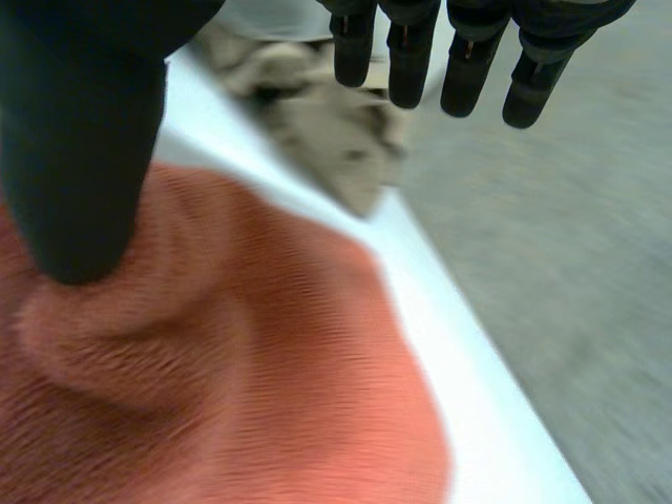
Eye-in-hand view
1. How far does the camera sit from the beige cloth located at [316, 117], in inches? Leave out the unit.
17.5
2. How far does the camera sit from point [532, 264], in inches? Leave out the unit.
26.6
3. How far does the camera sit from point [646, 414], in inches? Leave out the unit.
21.0
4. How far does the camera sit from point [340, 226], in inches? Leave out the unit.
19.7
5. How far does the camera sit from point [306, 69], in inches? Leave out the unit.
16.1
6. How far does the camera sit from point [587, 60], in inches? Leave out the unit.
27.7
